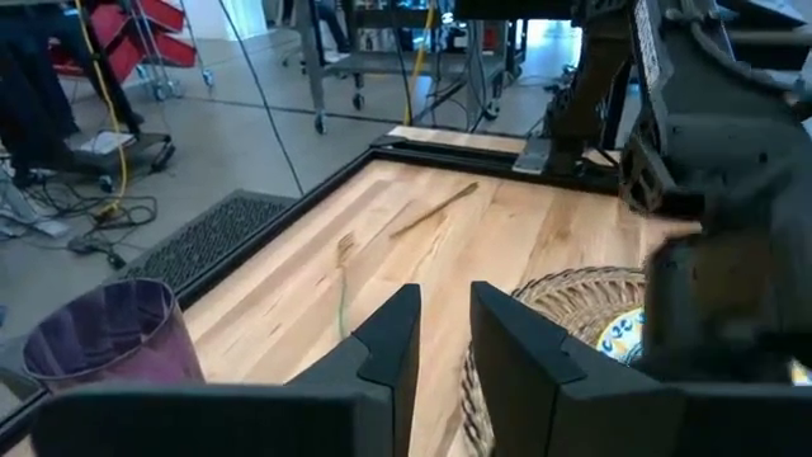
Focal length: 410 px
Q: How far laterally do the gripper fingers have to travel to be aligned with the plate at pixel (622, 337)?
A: 8.0 inches right
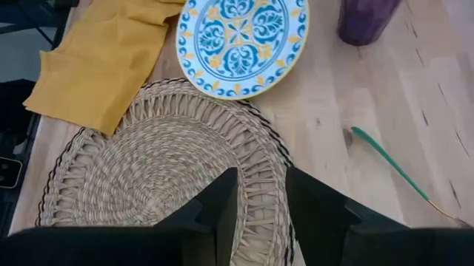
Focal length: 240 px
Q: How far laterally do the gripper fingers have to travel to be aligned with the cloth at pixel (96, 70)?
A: 10.2 inches left
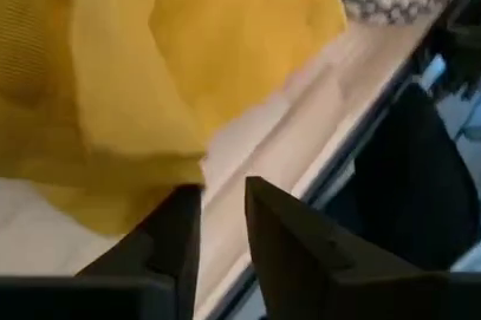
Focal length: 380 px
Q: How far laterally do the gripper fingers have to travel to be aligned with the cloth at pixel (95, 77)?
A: 1.4 inches left
